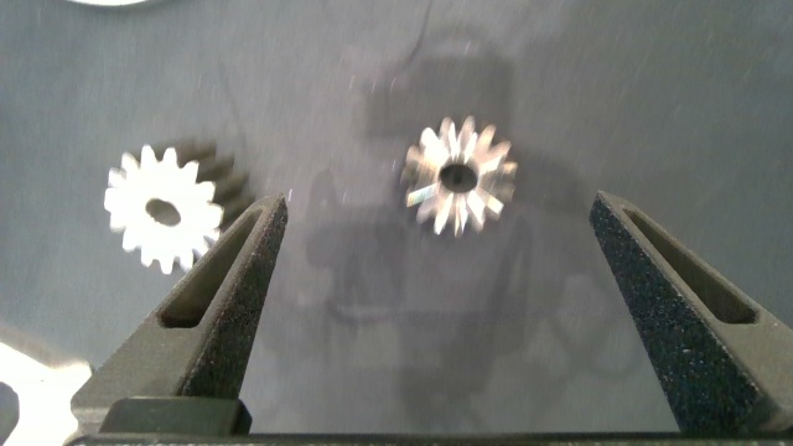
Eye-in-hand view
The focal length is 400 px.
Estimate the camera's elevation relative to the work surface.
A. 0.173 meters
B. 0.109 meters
A. 0.173 meters

